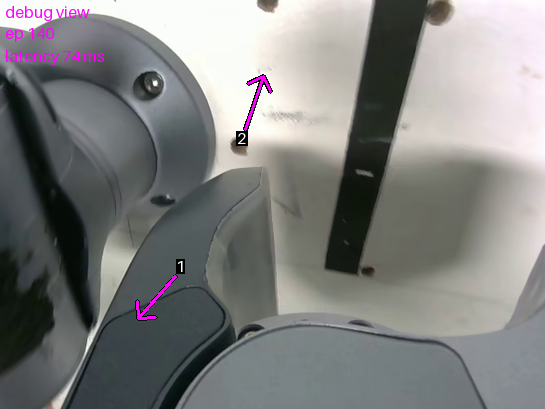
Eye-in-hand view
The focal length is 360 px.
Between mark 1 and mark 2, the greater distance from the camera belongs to mark 2.
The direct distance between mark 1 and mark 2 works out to 121 mm.
